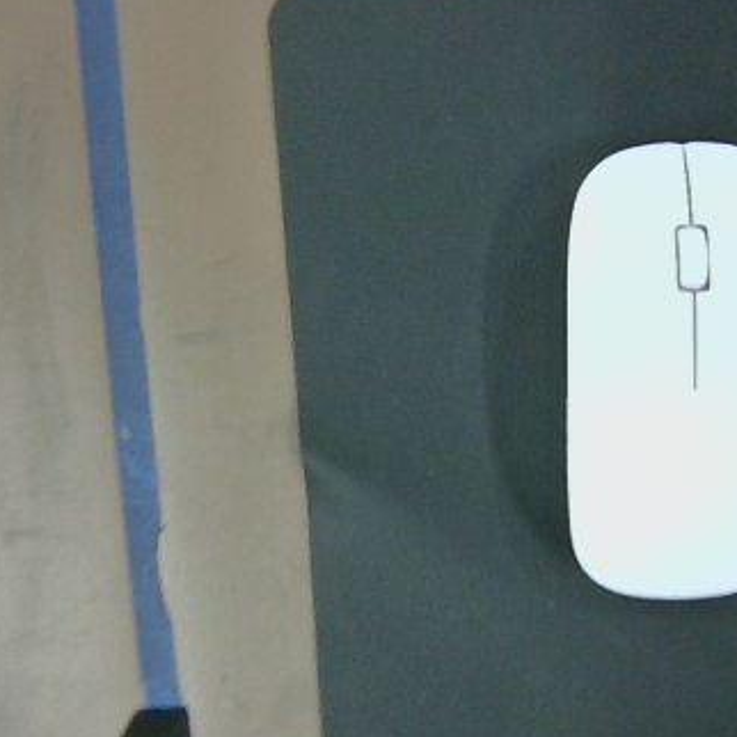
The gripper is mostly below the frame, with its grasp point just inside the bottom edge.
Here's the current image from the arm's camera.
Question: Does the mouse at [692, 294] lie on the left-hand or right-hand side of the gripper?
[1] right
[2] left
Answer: [1]

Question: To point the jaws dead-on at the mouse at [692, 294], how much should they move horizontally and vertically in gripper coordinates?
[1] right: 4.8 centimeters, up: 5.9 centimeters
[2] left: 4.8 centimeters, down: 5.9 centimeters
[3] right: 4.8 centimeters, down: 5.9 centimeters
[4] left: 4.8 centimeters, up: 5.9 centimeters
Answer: [1]

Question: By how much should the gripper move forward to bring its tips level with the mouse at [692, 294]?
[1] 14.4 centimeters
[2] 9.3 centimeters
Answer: [2]

